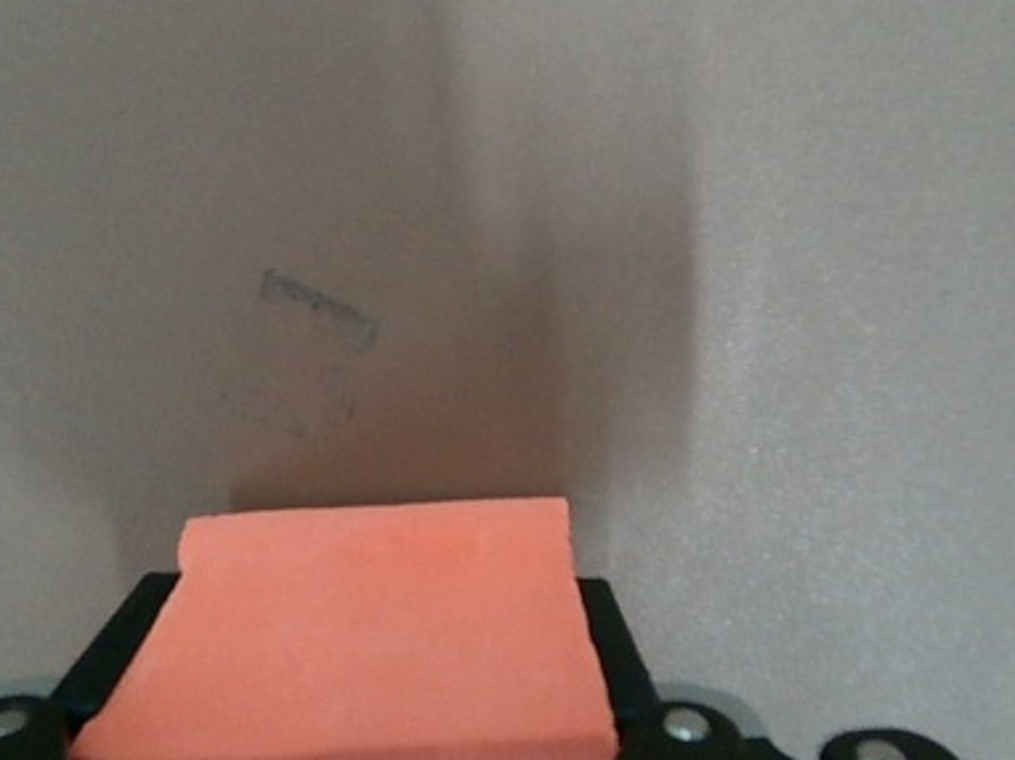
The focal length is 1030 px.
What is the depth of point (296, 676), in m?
0.118
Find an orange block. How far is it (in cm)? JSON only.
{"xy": [362, 700], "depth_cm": 11.4}
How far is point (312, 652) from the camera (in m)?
0.123
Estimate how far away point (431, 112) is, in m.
0.154
